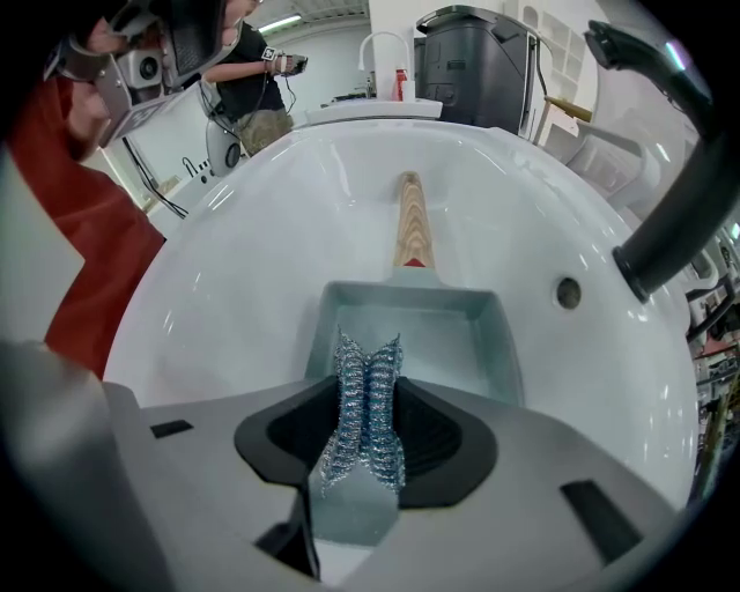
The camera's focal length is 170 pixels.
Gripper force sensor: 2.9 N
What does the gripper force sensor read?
The gripper force sensor reads 2.9 N.
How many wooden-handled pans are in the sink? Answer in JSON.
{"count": 1}
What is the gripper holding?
A shiny blue and silver scrubber.
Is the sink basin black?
No, it's white.
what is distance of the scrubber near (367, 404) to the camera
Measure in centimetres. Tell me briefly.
About 6.8 cm from the camera.
